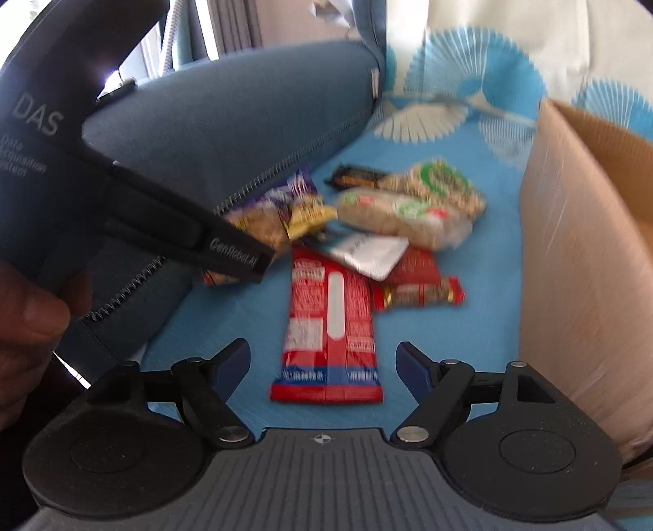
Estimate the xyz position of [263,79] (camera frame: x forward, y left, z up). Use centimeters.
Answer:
(27.6, 6.4, 20.9)

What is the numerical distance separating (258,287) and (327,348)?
8.6 cm

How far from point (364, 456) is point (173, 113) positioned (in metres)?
0.26

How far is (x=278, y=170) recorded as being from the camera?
0.33m

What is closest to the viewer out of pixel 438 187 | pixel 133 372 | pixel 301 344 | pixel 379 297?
pixel 133 372

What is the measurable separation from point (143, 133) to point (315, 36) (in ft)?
2.58

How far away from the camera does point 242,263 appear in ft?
0.45

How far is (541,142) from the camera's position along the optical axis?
219 mm

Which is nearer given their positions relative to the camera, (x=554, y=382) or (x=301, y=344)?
(x=554, y=382)

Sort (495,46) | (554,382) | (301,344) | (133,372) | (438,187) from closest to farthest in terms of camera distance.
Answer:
(133,372) → (554,382) → (301,344) → (438,187) → (495,46)

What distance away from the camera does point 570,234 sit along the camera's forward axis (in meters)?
0.13

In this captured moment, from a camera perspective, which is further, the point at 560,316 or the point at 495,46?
the point at 495,46

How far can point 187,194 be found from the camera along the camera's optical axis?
229 mm

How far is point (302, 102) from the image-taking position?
322mm

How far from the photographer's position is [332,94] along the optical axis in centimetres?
37.1

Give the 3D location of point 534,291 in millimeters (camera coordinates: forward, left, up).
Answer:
(183, -155, -13)

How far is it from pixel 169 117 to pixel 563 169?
0.30 m

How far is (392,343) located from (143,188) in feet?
0.56

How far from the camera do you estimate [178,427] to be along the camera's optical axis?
5.6 cm

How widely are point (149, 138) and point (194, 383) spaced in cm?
19.8

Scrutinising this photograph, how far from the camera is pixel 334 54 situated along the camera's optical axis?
391 mm

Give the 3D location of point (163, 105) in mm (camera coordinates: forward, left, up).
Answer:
(199, 132, 138)

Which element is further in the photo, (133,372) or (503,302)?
(503,302)
